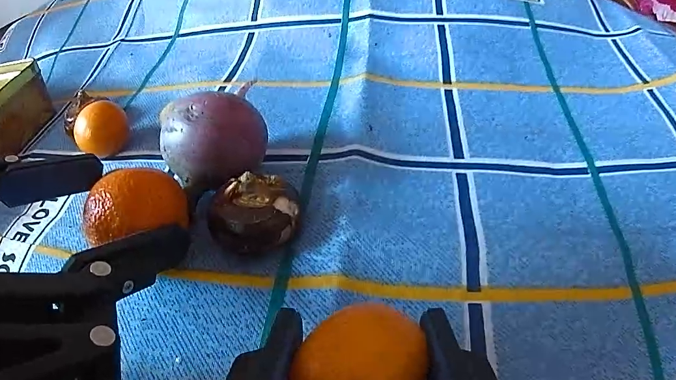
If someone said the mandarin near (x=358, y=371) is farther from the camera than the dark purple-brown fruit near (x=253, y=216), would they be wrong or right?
wrong
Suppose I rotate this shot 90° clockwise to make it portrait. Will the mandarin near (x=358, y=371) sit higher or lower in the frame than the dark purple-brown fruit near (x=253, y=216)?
lower
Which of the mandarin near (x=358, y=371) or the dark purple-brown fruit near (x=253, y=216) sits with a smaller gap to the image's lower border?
the mandarin
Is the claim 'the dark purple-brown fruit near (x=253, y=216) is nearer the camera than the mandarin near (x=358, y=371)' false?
yes
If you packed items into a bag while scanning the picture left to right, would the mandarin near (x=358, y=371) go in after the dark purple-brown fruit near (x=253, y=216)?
yes
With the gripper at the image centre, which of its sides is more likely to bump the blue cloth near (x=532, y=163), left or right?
right
